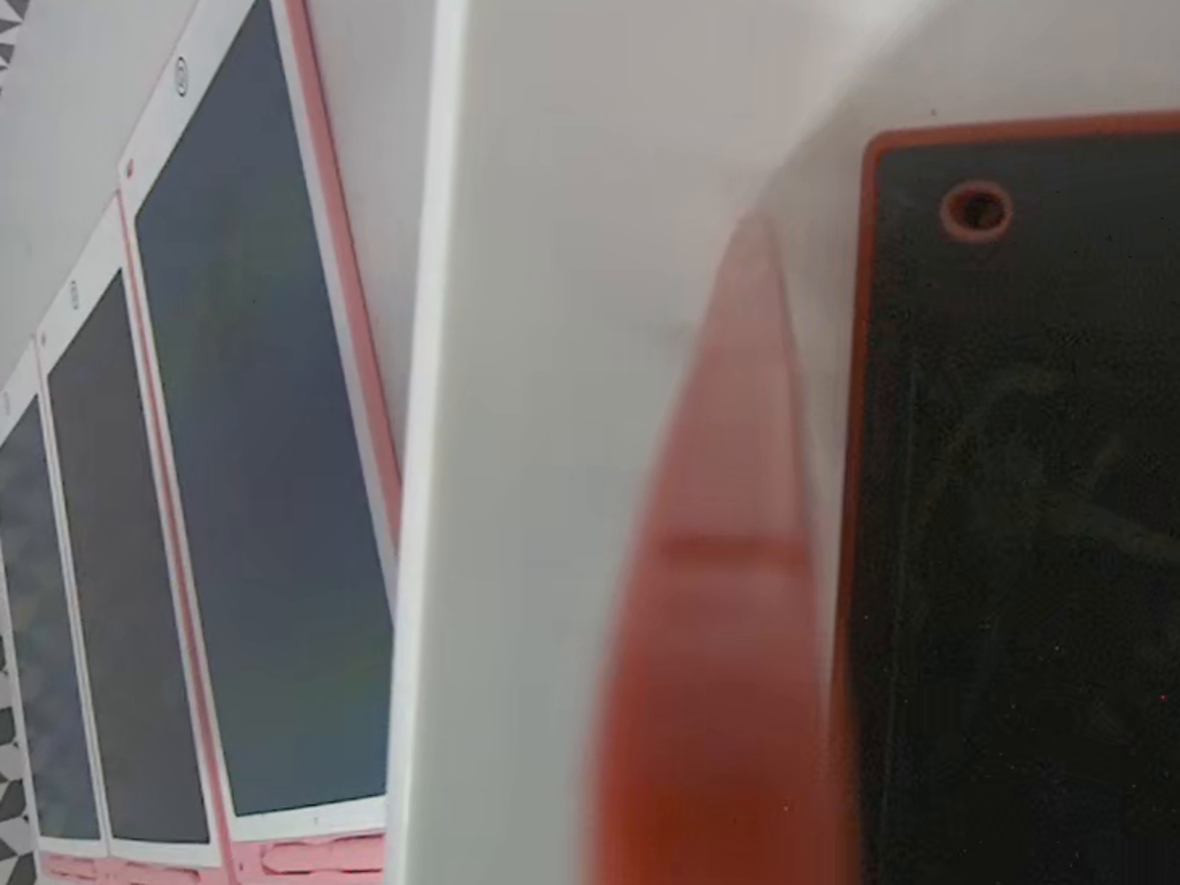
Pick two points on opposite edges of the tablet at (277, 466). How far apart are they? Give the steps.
True span ≈ 27.4 cm
Edges: (199, 0), (346, 878)
Span in the image = √((346 - 199)² + (878 - 0)²) = 890 px
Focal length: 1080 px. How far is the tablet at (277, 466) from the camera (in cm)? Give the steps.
Distance = focal length · true span / span in the image = 1080 · 27.4 / 890 = 33.2 cm
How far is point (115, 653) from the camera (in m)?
0.481
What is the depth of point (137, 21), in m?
0.429
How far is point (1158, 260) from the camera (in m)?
0.113
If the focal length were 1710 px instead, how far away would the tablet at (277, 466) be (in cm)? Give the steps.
Distance = focal length · true span / span in the image = 1710 · 27.4 / 890 = 52.6 cm
